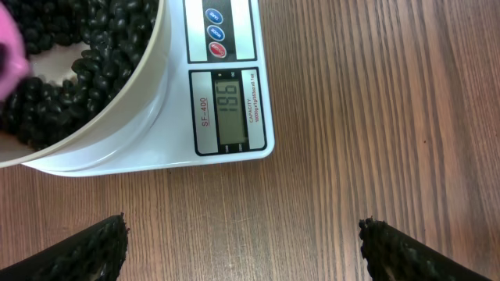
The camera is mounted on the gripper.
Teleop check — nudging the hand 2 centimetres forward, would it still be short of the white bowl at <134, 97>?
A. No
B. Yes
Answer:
B
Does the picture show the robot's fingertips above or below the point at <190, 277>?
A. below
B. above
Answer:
B
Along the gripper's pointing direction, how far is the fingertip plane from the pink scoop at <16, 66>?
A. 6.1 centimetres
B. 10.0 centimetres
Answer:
B
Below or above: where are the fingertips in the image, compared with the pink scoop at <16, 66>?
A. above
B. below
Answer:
B
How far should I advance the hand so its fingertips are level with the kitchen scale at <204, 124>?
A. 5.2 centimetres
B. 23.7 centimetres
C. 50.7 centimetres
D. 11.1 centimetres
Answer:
D
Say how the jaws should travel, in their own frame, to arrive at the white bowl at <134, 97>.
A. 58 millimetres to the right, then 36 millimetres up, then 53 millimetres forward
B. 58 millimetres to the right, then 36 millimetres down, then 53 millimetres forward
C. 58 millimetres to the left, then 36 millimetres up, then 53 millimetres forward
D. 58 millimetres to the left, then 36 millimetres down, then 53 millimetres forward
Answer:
C
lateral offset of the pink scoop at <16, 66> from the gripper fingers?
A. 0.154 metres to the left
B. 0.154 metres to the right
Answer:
A
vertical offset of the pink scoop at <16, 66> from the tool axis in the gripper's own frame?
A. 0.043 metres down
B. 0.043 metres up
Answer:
B
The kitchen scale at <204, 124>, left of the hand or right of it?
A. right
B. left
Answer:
B
